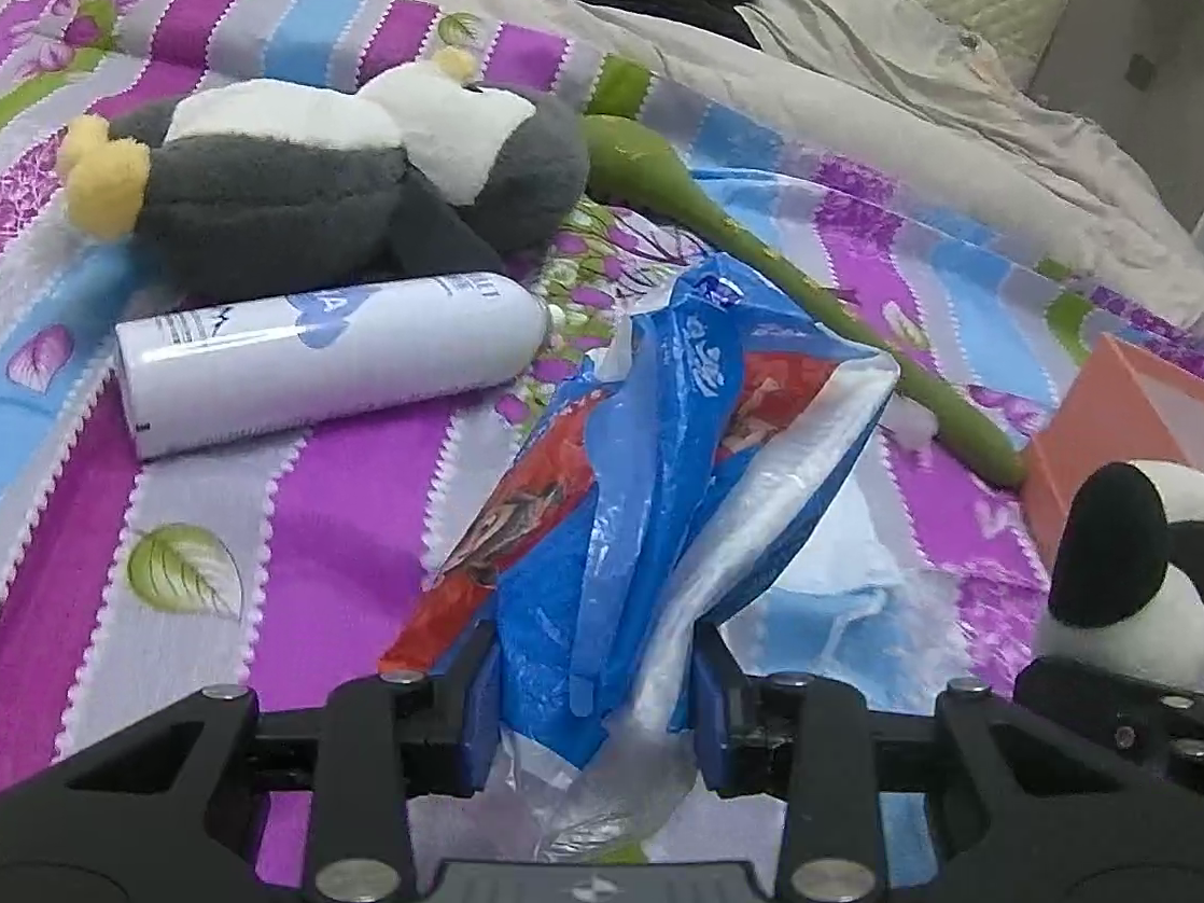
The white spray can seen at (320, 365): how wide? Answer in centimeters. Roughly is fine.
Approx. 6 centimeters.
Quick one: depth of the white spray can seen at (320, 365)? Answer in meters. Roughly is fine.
Approx. 0.33 meters.
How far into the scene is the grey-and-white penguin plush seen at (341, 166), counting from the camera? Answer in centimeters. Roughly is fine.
Approx. 37 centimeters.
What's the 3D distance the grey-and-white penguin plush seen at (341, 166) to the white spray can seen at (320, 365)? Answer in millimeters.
Approx. 113 millimeters.
